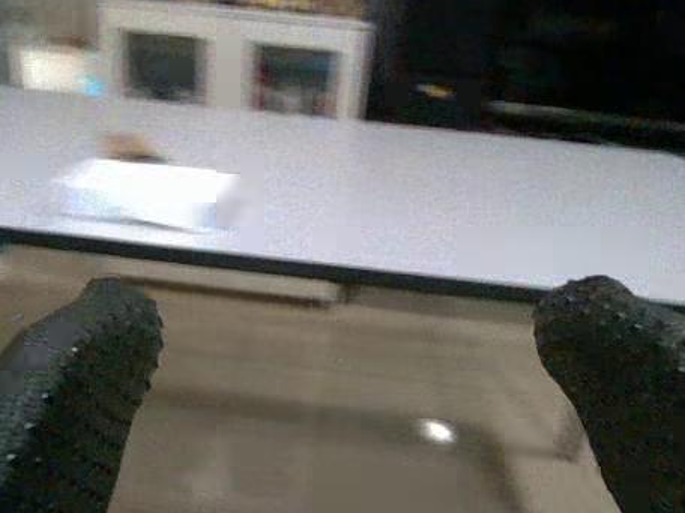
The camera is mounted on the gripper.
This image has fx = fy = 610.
What depth does the camera see the spot at pixel (30, 354) at? Reply in plain English. Roughly 7.2 cm.
What depth does the camera see the spot at pixel (125, 308) at? Reply in plain English. Roughly 9.0 cm.
What depth does the camera see the spot at pixel (191, 195) at? Reply in plain English. Roughly 59.2 cm.
